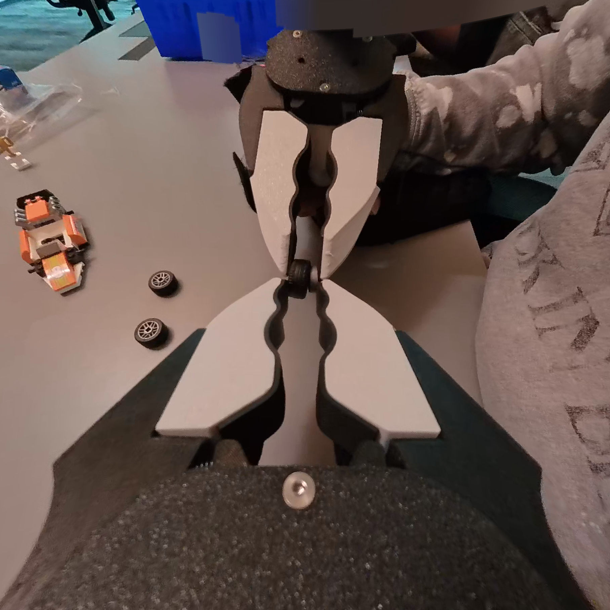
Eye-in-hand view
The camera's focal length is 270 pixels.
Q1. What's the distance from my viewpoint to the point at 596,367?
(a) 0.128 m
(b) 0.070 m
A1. a

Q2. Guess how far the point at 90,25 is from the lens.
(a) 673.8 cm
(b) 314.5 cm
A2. b

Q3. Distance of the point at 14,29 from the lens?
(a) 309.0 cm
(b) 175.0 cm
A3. a

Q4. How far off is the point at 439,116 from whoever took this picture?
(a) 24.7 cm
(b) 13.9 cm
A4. a

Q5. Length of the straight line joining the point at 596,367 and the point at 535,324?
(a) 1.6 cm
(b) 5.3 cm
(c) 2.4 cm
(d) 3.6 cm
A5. d

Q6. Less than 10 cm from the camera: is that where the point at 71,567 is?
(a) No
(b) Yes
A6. b

